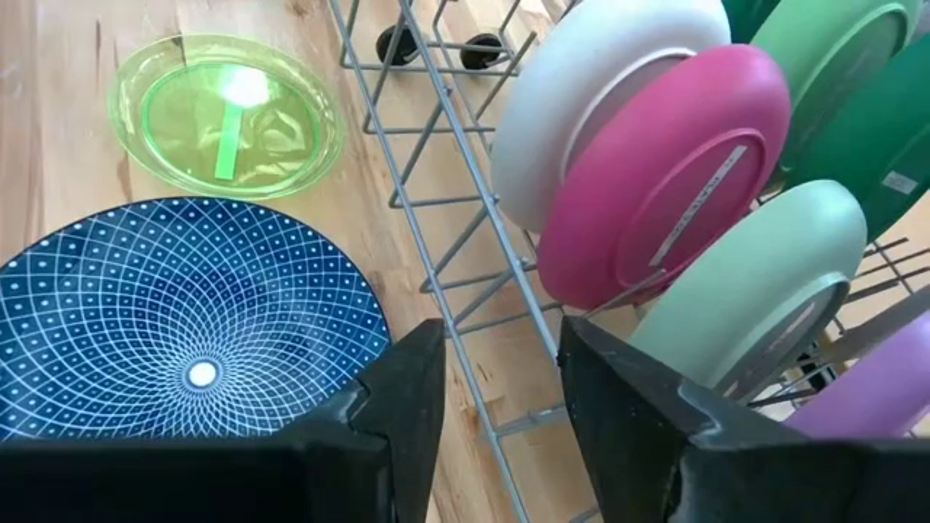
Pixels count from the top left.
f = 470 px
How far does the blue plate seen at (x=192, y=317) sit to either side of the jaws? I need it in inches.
Left 6.7 inches

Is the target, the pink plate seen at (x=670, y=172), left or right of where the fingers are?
Right

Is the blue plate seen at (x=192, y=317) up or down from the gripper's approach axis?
Down

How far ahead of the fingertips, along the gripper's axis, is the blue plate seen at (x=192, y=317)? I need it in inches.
5.9 inches

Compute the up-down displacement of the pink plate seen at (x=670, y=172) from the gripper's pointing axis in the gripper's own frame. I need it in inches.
Up 0.4 inches

